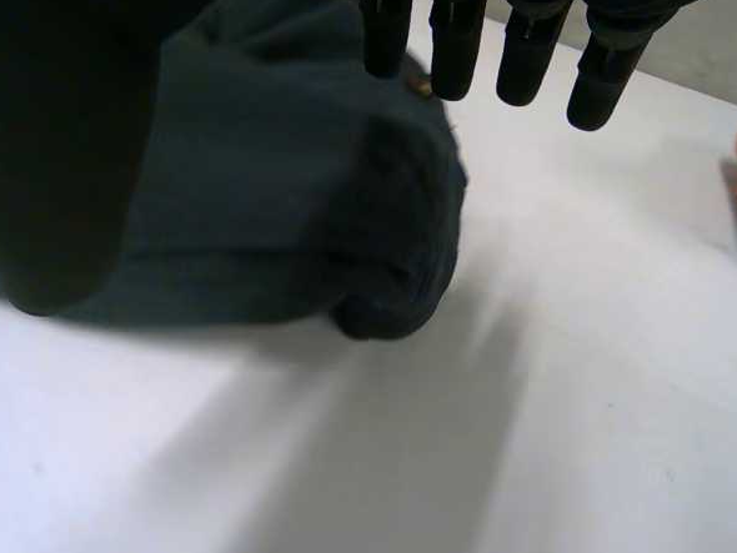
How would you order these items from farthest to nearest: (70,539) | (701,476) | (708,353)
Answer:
(708,353)
(701,476)
(70,539)

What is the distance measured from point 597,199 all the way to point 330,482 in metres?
0.283

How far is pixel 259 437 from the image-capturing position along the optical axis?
0.189 m

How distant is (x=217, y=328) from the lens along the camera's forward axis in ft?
0.717

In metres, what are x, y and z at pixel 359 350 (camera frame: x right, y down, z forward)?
(-0.004, 0.033, 0.223)

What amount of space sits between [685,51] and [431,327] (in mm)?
593

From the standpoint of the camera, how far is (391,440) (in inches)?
7.73

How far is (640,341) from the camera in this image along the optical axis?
0.256m

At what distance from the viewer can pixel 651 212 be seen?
13.96 inches

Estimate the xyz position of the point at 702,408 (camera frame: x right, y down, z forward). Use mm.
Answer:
(156, 62, 231)

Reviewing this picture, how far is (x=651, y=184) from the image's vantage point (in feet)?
1.271

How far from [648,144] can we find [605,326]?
0.881ft

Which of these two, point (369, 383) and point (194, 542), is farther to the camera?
point (369, 383)

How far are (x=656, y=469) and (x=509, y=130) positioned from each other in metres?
0.293

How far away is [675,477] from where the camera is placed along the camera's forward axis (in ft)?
0.671

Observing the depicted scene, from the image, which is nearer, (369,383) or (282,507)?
(282,507)

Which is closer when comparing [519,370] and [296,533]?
[296,533]

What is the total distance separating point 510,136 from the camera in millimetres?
407

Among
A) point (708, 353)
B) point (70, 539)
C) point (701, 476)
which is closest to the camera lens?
point (70, 539)

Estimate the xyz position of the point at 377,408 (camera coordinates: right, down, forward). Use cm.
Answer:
(0.4, 5.5, 20.5)

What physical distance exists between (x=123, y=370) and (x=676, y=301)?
0.292 metres

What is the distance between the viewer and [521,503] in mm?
187

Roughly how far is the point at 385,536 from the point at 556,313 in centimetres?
14.7
